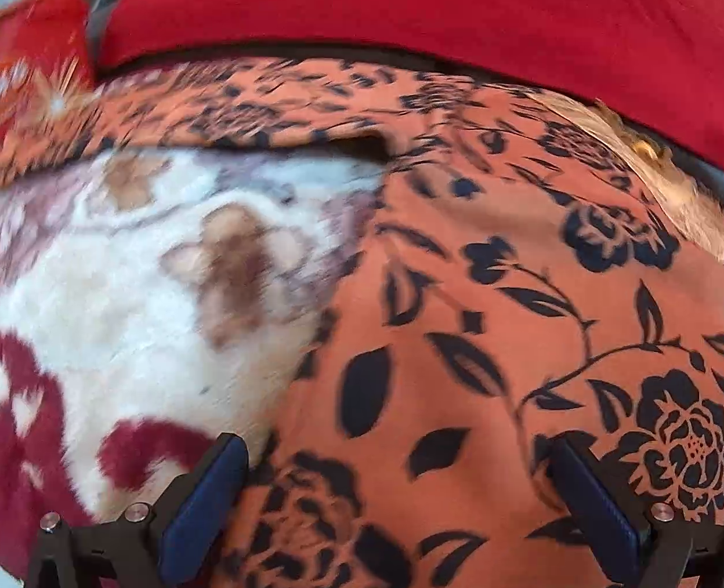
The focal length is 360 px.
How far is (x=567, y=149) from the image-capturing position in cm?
21.9

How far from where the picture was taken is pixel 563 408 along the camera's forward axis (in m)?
0.113

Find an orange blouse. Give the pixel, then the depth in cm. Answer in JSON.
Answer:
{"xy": [491, 376], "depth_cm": 12.3}

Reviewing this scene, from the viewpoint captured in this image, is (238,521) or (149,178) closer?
(238,521)

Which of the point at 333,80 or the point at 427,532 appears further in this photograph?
the point at 333,80

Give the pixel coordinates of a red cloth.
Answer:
(456, 11)

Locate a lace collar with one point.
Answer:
(683, 196)

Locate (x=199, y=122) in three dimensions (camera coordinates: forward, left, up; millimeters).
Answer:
(203, 111, 118)

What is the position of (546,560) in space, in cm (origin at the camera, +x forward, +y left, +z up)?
(8.1, -6.0, -8.7)

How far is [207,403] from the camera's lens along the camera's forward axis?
0.409 feet

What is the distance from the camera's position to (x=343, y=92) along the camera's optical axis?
25.4cm

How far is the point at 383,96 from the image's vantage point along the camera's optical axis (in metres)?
0.257

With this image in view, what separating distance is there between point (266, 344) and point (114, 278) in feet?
0.285

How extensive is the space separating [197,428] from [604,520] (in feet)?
0.453

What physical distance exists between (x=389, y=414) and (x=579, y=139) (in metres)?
0.263

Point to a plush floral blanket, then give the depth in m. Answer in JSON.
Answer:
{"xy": [108, 295], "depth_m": 0.138}

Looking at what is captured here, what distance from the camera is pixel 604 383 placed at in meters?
0.115

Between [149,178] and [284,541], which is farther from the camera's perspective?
[149,178]

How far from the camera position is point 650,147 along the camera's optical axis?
292 mm

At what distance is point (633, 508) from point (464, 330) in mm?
92

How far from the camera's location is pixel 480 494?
99 mm
